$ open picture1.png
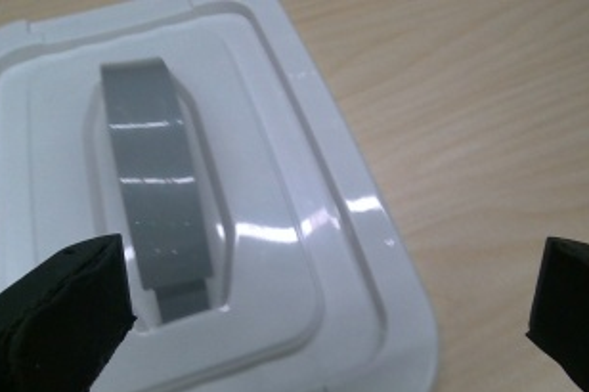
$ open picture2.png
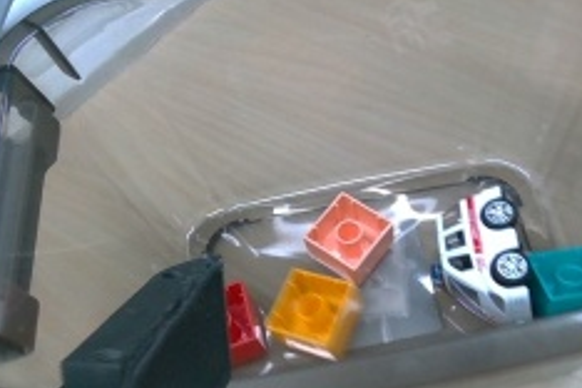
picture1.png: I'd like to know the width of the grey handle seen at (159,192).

around 2.4 cm

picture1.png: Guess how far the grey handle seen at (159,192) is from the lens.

around 13.4 cm

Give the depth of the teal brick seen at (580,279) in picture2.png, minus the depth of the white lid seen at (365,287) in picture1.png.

8.7 cm

